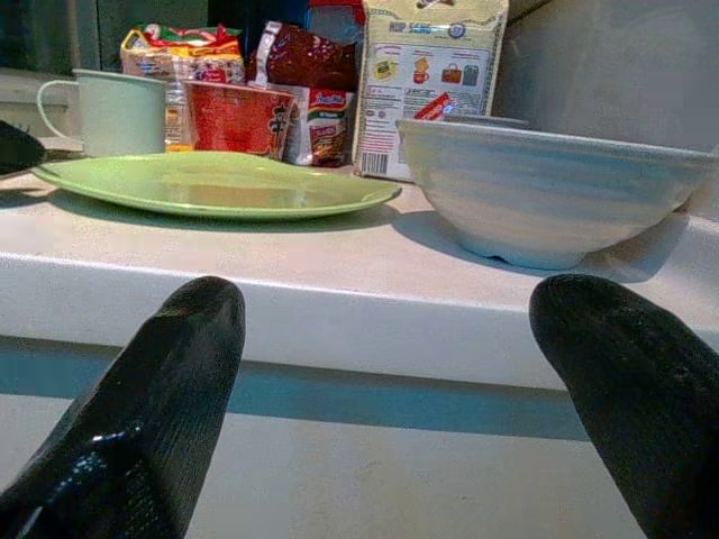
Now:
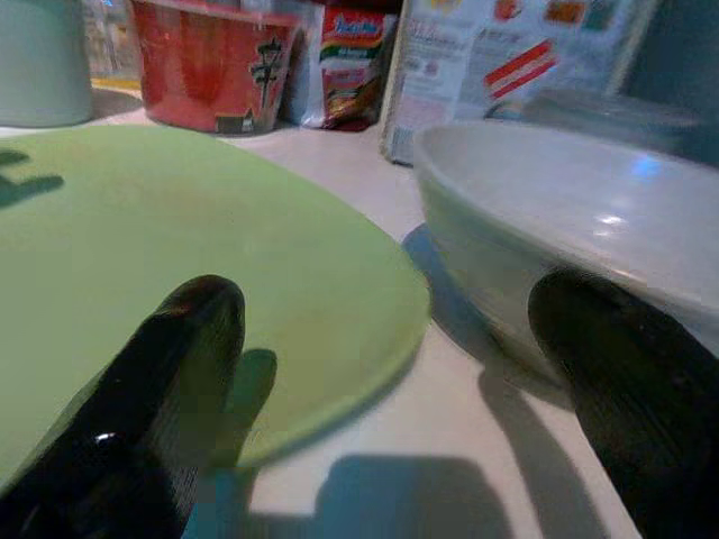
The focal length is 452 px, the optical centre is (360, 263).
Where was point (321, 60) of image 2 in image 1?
[309, 120]
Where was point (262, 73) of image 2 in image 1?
[275, 126]
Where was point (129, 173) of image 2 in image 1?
[216, 169]
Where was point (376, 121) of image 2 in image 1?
[345, 162]
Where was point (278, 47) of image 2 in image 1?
[284, 110]
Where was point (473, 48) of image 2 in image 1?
[404, 101]
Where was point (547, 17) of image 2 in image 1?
[443, 80]
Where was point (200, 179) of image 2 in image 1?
[256, 172]
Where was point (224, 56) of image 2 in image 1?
[253, 115]
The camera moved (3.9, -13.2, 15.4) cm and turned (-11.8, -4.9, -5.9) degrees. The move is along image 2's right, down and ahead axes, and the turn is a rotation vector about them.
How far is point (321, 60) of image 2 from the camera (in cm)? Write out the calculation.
In image 1: (309, 120)
Lens distortion: small
Corrected for the turn = (309, 120) rotated by (11.8, 4.9, 5.9) degrees = (366, 7)
Parallax in y = 7 − 60 = -53 px
Pixels from centre = 7 − 263 = -256 px
Depth = (focal length × move down − pixels from centre × move ahead) ÷ parallax = (452 × (-13.2) − (-256) × 15.4) ÷ (-53) = (-5966.4 − (-3942.4)) ÷ (-53) = -2024 ÷ (-53) = 38.2 cm
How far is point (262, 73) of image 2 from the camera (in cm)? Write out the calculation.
In image 1: (275, 126)
Lens distortion: small
Corrected for the turn = (275, 126) rotated by (11.8, 4.9, 5.9) degrees = (329, 11)
Parallax in x = 329 − 262 = 67 px
Pixels from centre = 329 − 360 = -31 px
Depth = (focal length × move right − pixels from centre × move ahead) ÷ parallax = (452 × 3.9 − (-31) × 15.4) ÷ 67 = (1762.8 − (-477.4)) ÷ 67 = 2240.2 ÷ 67 = 33.4 cm
